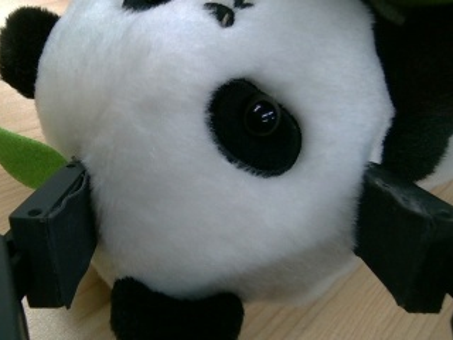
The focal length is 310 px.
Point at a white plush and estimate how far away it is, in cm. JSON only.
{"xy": [213, 230], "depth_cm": 7.9}
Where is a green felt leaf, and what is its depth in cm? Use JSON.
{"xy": [29, 159], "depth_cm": 10.6}
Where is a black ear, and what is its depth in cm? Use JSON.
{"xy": [31, 21], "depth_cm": 10.3}
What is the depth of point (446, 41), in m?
0.079
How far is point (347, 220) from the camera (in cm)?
7.7
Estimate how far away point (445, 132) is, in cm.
9.2
